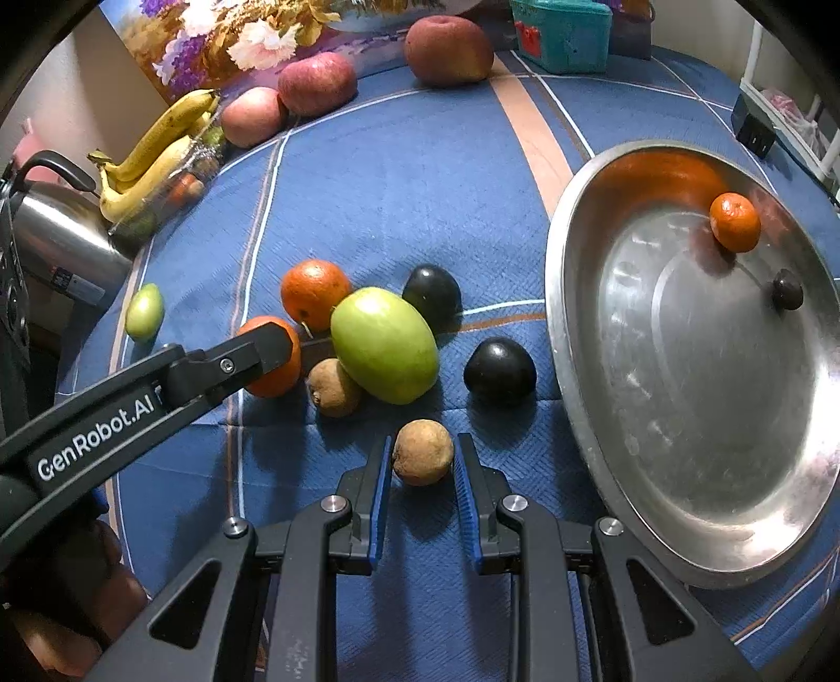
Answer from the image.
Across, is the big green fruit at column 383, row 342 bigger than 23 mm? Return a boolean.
true
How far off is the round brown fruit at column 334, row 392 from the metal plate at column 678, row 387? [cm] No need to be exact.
16
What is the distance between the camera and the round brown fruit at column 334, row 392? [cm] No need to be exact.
14
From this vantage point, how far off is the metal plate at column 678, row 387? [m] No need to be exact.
0.12
